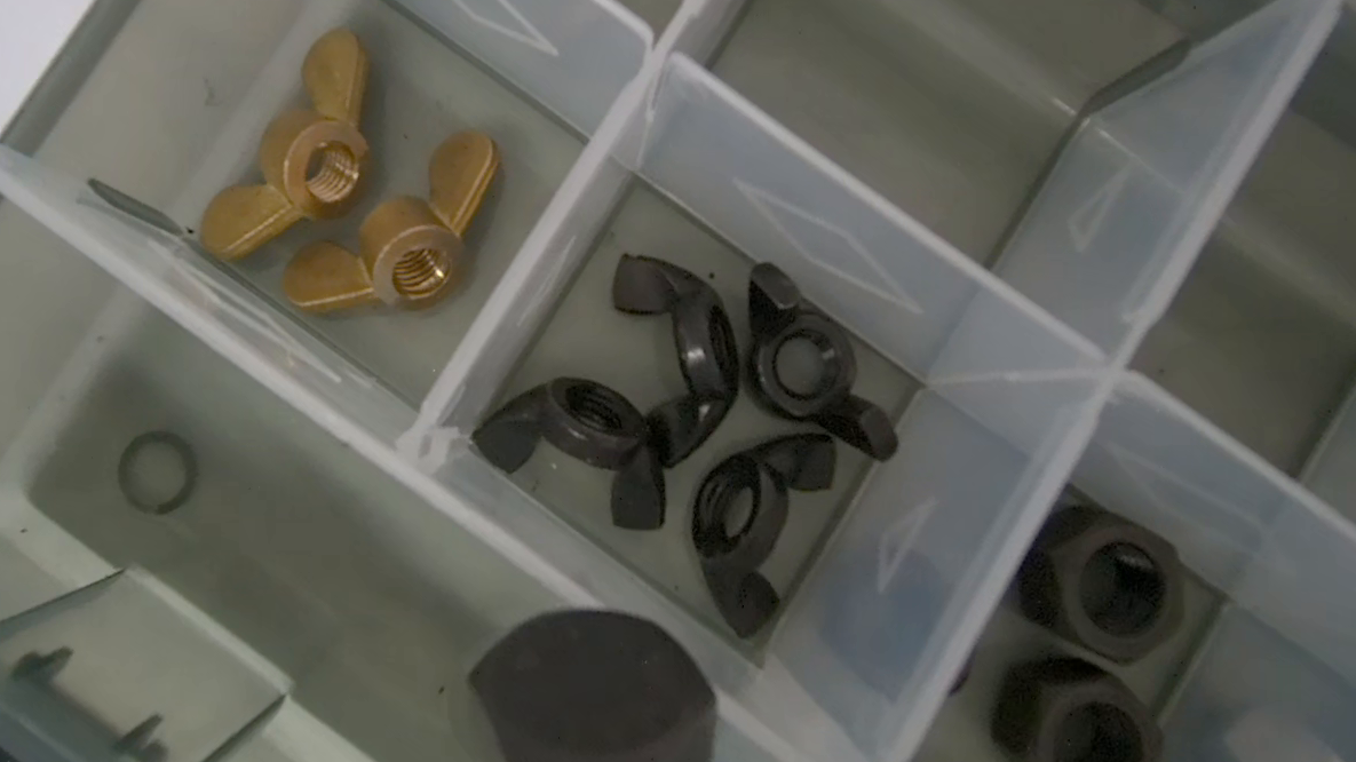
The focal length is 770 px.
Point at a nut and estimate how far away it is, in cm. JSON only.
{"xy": [1097, 578], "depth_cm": 15.2}
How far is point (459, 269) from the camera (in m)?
0.149
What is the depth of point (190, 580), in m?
0.155
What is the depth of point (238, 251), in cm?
15.0
